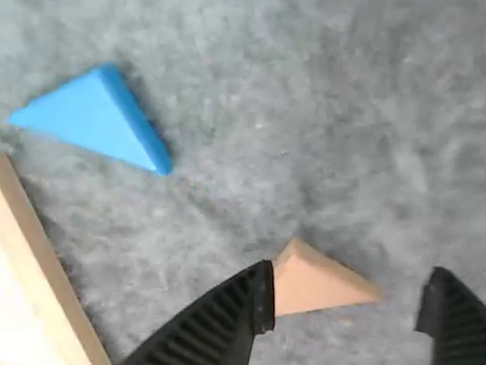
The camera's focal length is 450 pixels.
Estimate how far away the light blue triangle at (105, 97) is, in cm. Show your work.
True span ~ 2.4 cm
Edge pixels: (88, 149), (115, 68)
Span in the image = sqrt((115 - 88)**2 + (149 - 68)**2) = 85 px
Distance from the camera = focal length * true span / span in the image = 450 * 2.4 / 85 = 12.7 cm
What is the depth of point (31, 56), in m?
0.130
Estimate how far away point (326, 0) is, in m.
0.123
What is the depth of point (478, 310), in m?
0.106
